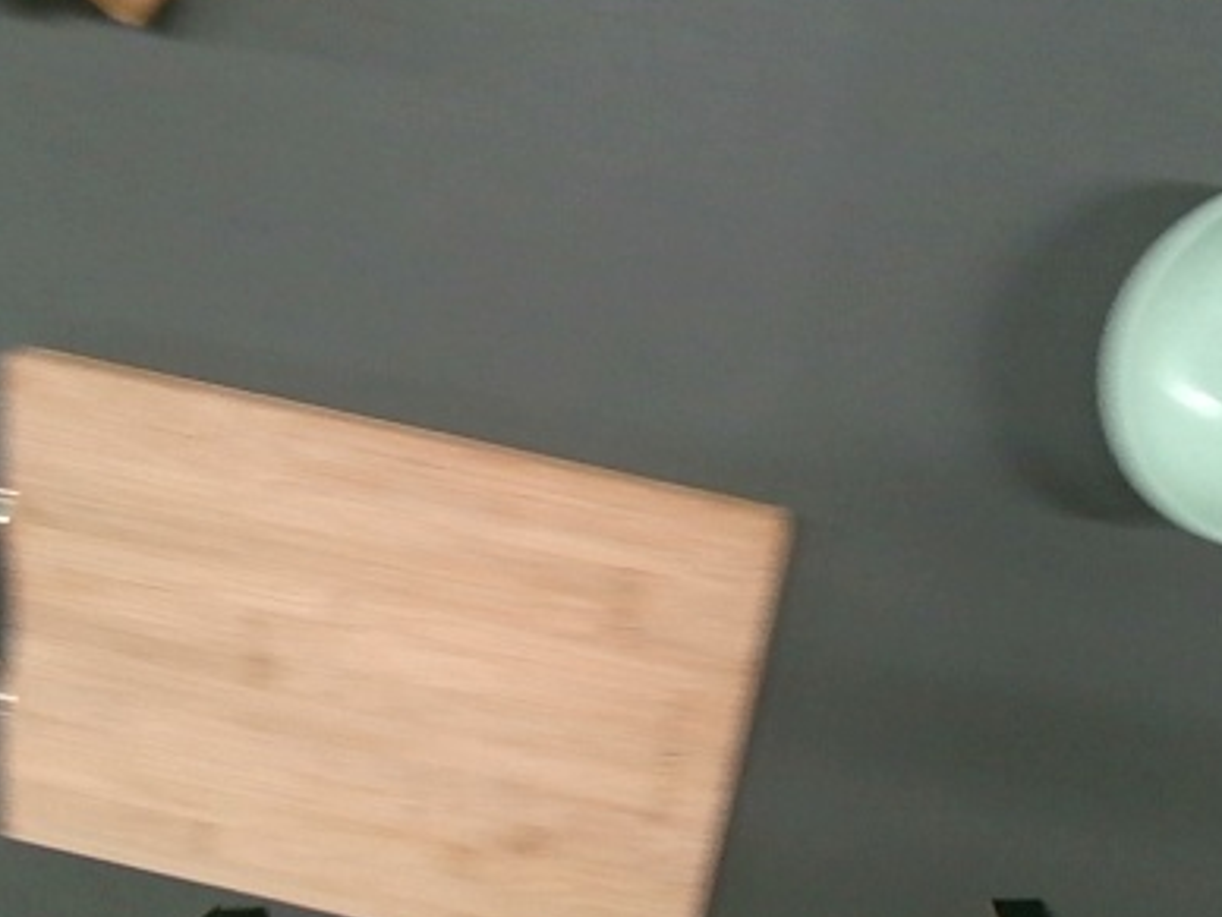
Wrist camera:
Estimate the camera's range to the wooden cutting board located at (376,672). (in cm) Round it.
The depth is 53 cm.
